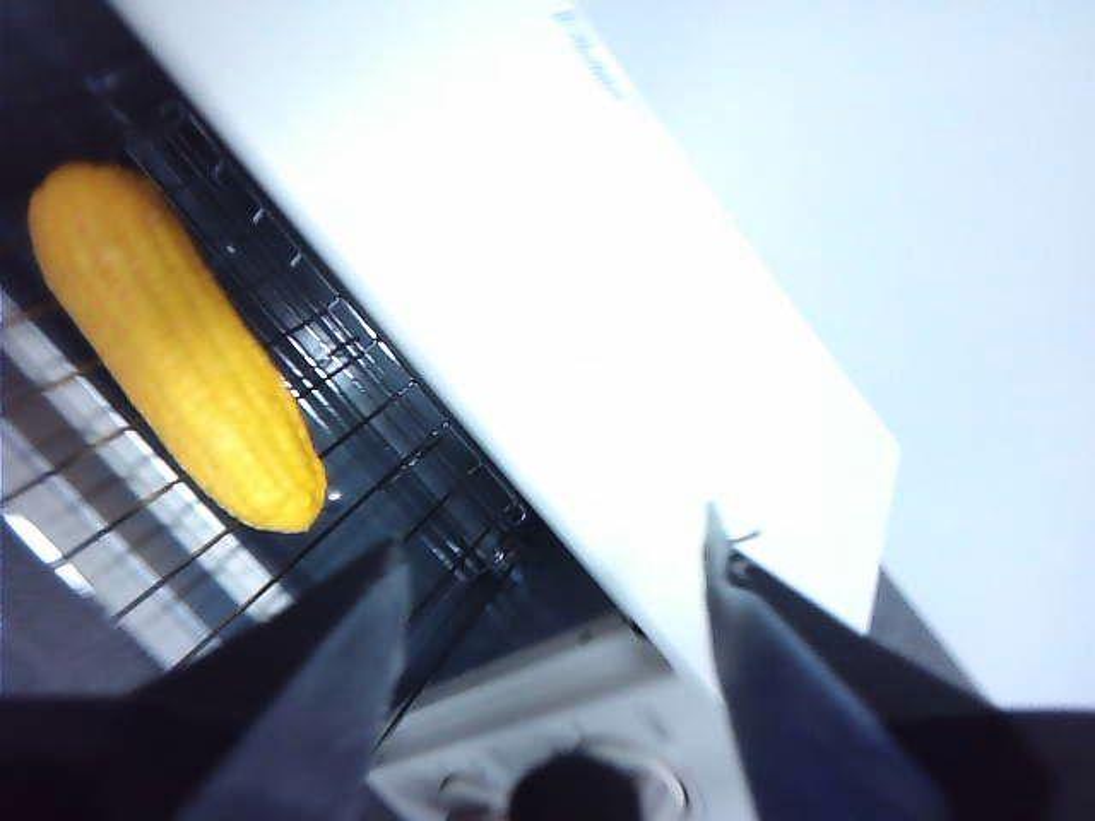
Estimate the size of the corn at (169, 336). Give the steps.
Actual size ≈ 13.3 cm
Edge pixels: (57, 168), (299, 531)
Apparent size = sqrt((299 - 57)^2 + (531 - 168)^2) = 436 px
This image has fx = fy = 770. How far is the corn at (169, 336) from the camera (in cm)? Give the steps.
Depth = focal length * actual size / apparent size = 770 * 13.3 / 436 = 23.5 cm
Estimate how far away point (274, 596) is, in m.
0.337
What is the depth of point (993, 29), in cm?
42.0
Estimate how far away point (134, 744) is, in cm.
5.4
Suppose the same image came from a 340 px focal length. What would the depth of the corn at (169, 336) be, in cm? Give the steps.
Depth = focal length * actual size / apparent size = 340 * 13.3 / 436 = 10.4 cm
